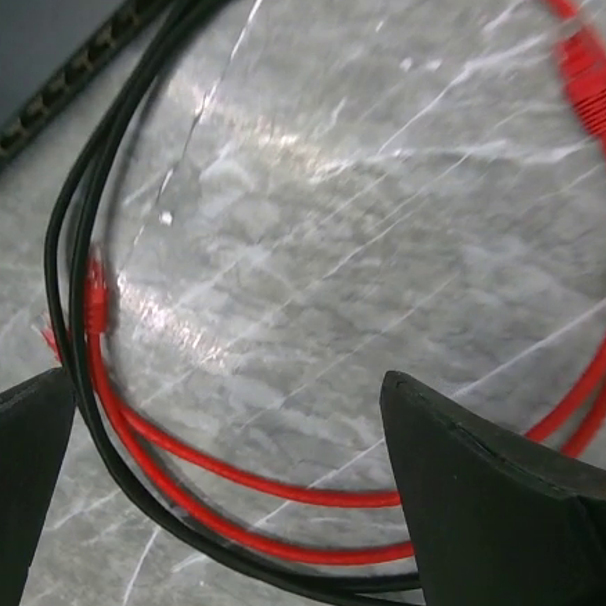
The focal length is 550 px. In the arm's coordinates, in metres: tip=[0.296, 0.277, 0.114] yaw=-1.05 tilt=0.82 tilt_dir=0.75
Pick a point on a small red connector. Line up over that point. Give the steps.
Small red connector: pixel (588, 76)
Going straight down, the gripper lands at: (289, 339)
Offset right in the picture ~ 0.116 m
Offset up in the picture ~ 0.104 m
Picture right, in the arm's axes = (cos(yaw), sin(yaw)) = (cos(-1.05), sin(-1.05)) = (0.498, -0.867)
Picture up, in the arm's axes = (-sin(yaw), cos(yaw)) = (0.867, 0.498)
Move = offset right * picture right + offset up * picture up = 0.116 * (0.498, -0.867) + 0.104 * (0.867, 0.498) = (0.148, -0.049) m
Target = tip + move = (0.296, 0.277) + (0.148, -0.049) = (0.444, 0.228) m
Length of the move = sqrt(0.148**2 + (-0.049)**2) = 0.156 m
Lined up already (within 0.02 m)? 0.156 >= 0.02, so no
